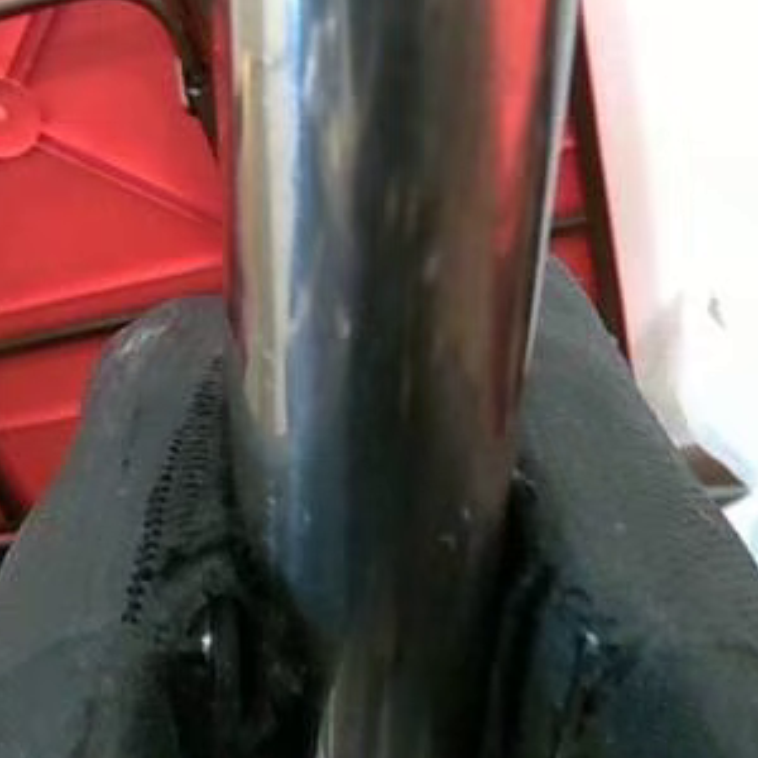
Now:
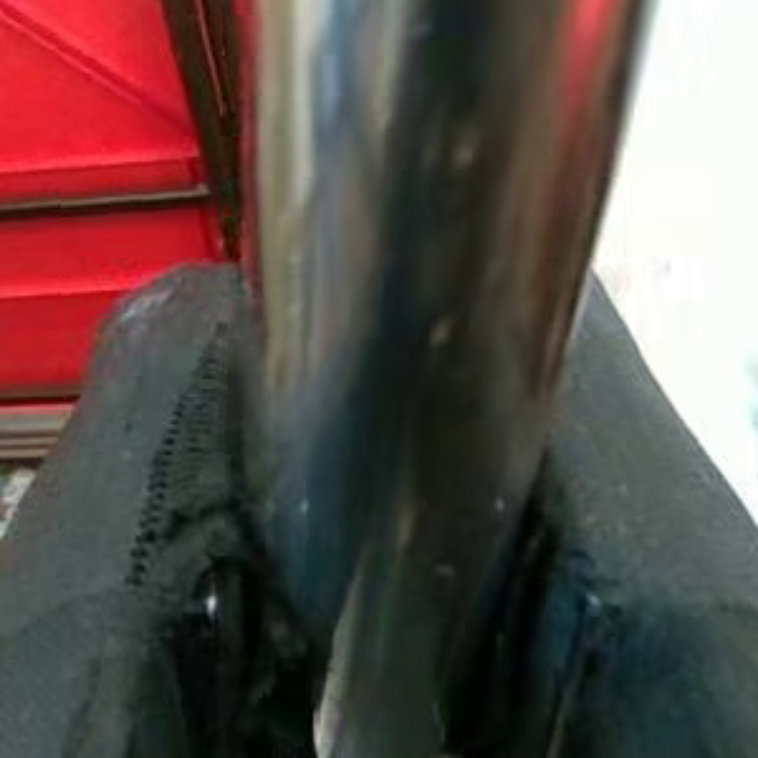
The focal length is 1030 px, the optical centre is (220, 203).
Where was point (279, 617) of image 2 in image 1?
on the gripper
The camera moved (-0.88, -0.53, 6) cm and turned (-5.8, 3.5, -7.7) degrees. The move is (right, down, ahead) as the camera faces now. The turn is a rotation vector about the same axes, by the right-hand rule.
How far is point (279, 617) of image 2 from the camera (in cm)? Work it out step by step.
Match in image 1: it moves with the camera, so can't triangulate
Depth by eye ~ 6.3 cm
